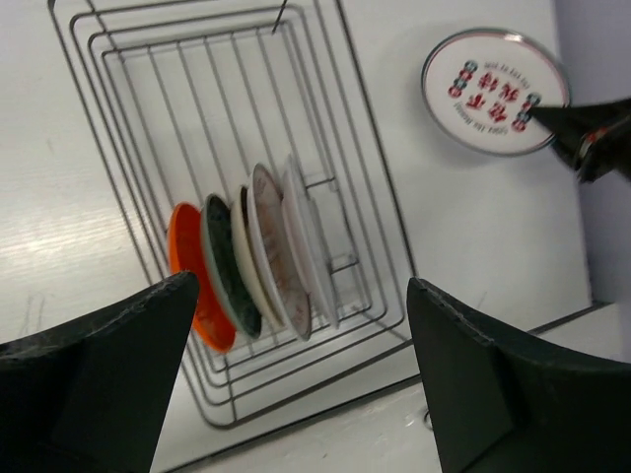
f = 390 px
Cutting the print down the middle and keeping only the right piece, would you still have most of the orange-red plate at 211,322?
No.
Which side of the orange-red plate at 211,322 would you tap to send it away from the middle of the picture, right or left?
Right.
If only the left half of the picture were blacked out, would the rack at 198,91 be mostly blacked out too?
Yes.
